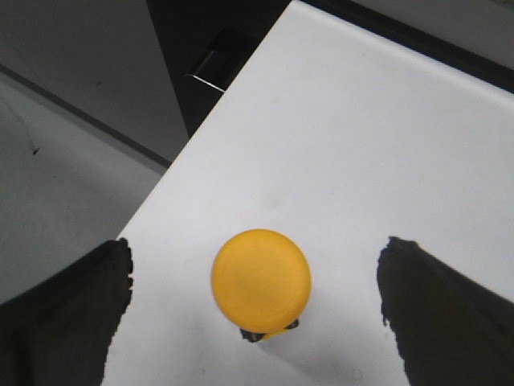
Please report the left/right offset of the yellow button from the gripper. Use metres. 0.002 m right
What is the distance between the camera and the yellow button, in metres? 0.151 m
